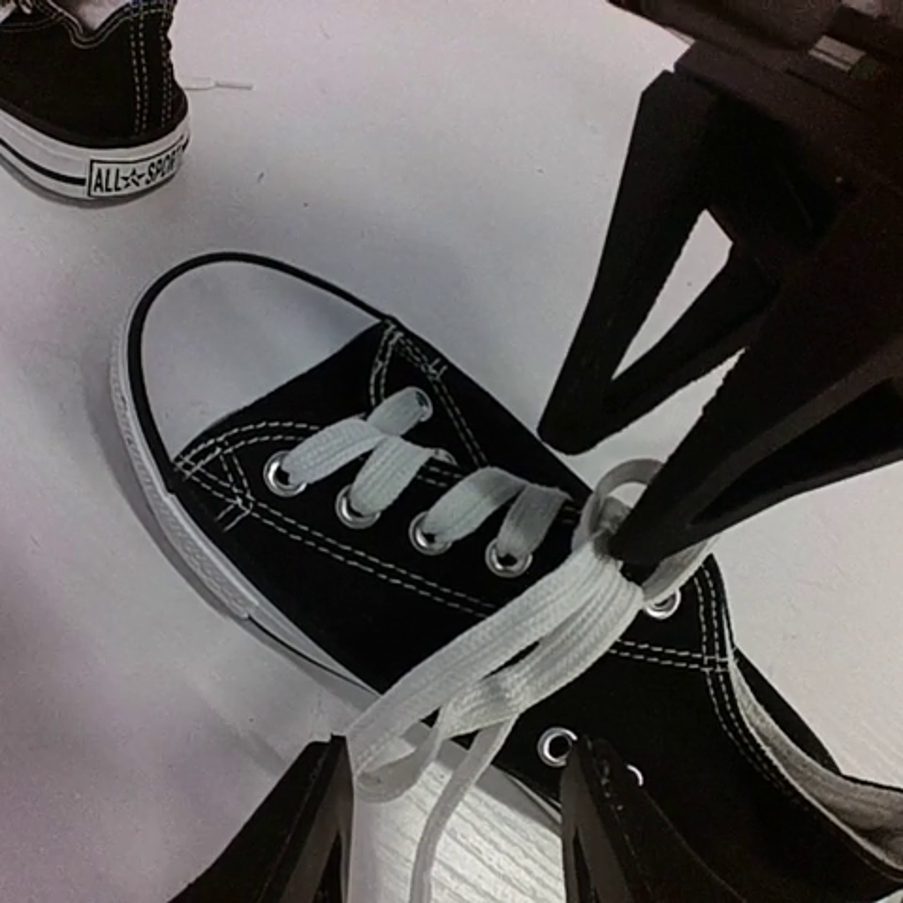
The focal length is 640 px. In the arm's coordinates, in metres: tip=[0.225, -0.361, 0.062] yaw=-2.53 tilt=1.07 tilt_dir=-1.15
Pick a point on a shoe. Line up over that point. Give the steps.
Shoe: pixel (81, 108)
Going straight down, the gripper lands at: (413, 775)
Offset right in the picture ≈ -0.134 m
Offset up in the picture ≈ 0.181 m
Picture right, in the arm's axes = (cos(yaw), sin(yaw)) = (cos(-2.53), sin(-2.53)) = (-0.819, -0.574)
Picture up, in the arm's axes = (-sin(yaw), cos(yaw)) = (0.574, -0.819)
Move = offset right × picture right + offset up × picture up = -0.134 × (-0.819, -0.574) + 0.181 × (0.574, -0.819) = (0.214, -0.071) m
Goal = tip + move = (0.225, -0.361) + (0.214, -0.071) = (0.439, -0.432) m
Distance to move = √(0.214² + (-0.071)²) = 0.225 m
Already lined up (within 0.02 m)? 0.225 ≥ 0.02, so no
